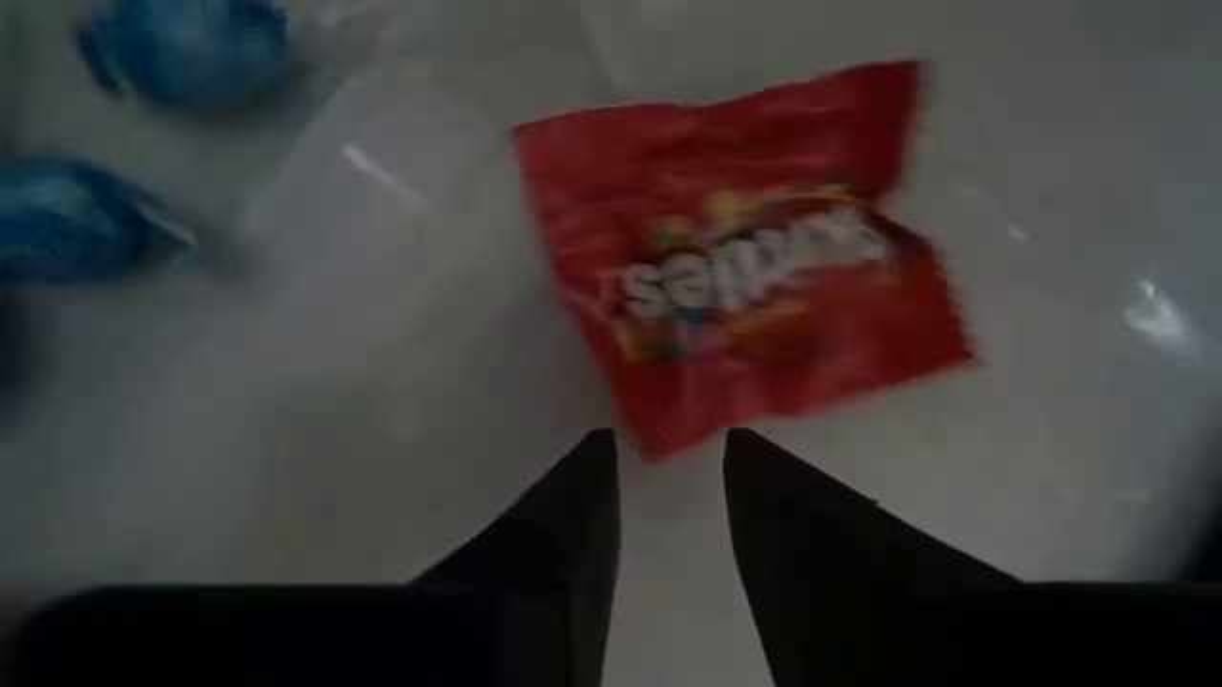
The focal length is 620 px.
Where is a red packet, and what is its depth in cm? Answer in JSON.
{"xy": [760, 304], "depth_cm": 11.9}
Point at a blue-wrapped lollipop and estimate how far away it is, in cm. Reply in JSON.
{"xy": [197, 50], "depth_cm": 9.8}
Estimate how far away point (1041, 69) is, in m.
0.15
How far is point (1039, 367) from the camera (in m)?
0.15
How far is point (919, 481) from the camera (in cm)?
14.6
